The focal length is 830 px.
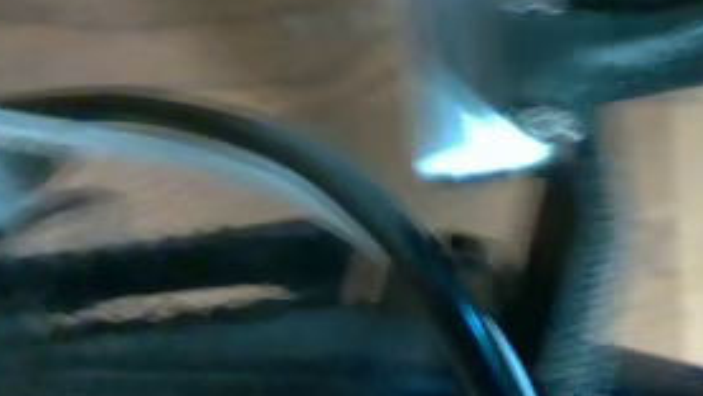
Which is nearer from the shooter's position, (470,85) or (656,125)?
(470,85)

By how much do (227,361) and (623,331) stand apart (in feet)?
2.228

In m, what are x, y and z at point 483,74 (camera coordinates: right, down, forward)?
(0.020, -0.018, 0.122)

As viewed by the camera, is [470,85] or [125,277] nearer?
[470,85]

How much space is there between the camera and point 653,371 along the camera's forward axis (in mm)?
150

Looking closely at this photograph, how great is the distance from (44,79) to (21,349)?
0.207 metres

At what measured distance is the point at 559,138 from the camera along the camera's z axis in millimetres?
123

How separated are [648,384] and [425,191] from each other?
35.2 cm

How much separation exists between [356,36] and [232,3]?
0.278ft

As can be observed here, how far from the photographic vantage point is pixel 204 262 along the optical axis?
179 millimetres

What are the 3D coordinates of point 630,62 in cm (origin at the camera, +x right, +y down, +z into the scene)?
(4.4, -2.1, 12.4)

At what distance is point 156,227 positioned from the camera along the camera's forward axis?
35.8 centimetres

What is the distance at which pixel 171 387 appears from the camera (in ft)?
0.399

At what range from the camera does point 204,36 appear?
0.370 m

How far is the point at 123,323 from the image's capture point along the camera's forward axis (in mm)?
131

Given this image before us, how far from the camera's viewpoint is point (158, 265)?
0.591ft

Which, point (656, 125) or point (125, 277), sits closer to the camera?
point (125, 277)

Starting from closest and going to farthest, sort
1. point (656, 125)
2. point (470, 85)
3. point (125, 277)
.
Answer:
point (470, 85) < point (125, 277) < point (656, 125)

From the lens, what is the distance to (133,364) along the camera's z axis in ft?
0.407

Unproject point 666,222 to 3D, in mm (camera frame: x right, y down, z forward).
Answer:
(332, 27, 830)

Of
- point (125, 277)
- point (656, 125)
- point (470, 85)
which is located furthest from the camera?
point (656, 125)

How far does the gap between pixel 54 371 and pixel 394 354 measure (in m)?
0.047

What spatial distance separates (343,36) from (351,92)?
1.16 inches
